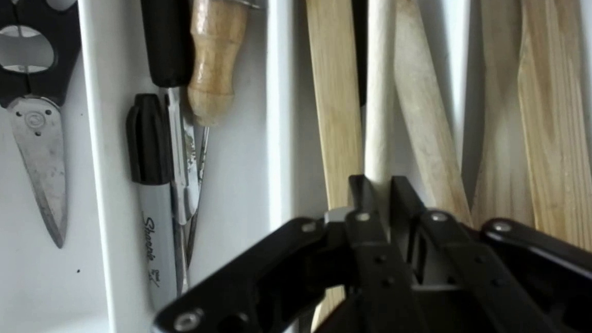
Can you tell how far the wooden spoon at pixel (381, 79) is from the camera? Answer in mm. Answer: 158 mm
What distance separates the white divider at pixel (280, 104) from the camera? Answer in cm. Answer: 19 cm
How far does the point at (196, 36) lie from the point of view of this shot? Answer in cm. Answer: 20 cm
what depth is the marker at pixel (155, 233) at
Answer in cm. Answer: 23 cm
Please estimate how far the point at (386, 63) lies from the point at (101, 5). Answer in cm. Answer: 15 cm
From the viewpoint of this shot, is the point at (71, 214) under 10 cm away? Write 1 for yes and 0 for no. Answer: 0
